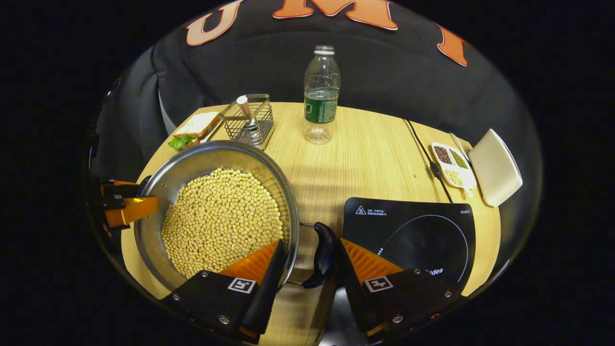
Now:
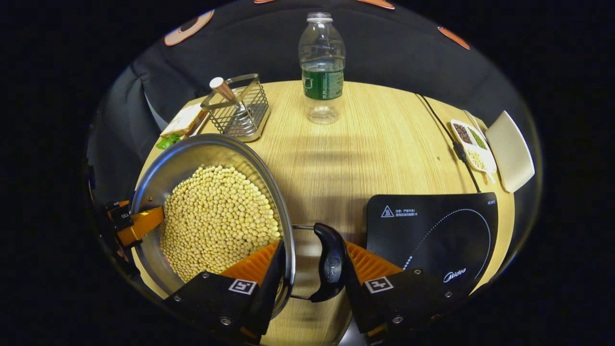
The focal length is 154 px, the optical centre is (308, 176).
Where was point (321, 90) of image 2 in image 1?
[318, 115]
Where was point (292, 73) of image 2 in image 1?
[296, 94]
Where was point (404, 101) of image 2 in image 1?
[391, 126]
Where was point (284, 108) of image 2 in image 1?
[286, 127]
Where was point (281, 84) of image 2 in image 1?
[285, 104]
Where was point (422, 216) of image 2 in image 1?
[391, 216]
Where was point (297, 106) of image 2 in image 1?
[297, 127]
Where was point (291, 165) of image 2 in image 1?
[288, 175]
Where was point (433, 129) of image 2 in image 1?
[413, 151]
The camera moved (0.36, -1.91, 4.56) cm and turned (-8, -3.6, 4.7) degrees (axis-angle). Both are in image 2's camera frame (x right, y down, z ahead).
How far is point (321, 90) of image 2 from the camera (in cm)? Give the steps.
Same point in image 1: (318, 115)
Lens distortion: too large to triangulate
Estimated depth ≈ 18.2 cm
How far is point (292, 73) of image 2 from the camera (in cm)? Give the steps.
Same point in image 1: (296, 94)
Lens distortion: too large to triangulate
Estimated depth ≈ 34.8 cm
